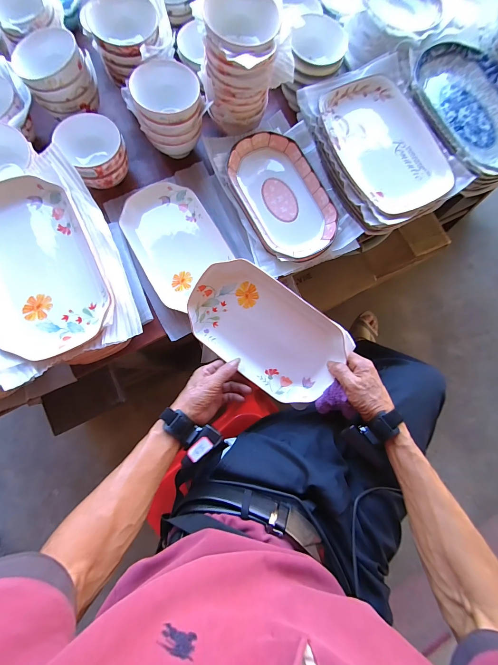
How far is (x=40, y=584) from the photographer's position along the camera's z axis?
229 mm

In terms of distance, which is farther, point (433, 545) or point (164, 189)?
point (164, 189)

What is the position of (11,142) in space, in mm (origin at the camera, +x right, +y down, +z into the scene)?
(-416, -332, 486)

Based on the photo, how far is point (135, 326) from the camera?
42.4 cm

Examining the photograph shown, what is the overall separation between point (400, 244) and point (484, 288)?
60.8cm

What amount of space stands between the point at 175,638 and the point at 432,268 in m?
1.284

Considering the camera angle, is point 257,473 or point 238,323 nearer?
point 257,473

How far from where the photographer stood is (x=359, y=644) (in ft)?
0.815

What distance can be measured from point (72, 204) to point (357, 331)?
87.3 centimetres

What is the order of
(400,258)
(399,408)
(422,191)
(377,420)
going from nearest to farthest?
(377,420)
(399,408)
(422,191)
(400,258)

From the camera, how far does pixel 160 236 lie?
0.600 metres

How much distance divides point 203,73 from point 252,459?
0.707 metres

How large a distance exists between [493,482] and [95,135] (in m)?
1.693

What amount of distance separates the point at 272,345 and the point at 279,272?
0.145 meters

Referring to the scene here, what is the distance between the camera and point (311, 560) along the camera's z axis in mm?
340

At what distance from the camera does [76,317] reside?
0.442 meters

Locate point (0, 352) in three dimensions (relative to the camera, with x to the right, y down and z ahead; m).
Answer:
(-0.361, 0.029, 0.405)

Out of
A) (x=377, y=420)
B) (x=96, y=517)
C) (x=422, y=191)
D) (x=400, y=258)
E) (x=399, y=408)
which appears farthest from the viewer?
(x=400, y=258)

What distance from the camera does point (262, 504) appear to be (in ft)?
1.283

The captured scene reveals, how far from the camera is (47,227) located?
46.0 cm

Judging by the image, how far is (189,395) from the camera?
17.76 inches

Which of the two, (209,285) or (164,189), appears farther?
(164,189)

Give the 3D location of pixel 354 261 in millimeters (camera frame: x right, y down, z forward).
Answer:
(325, -219, 855)
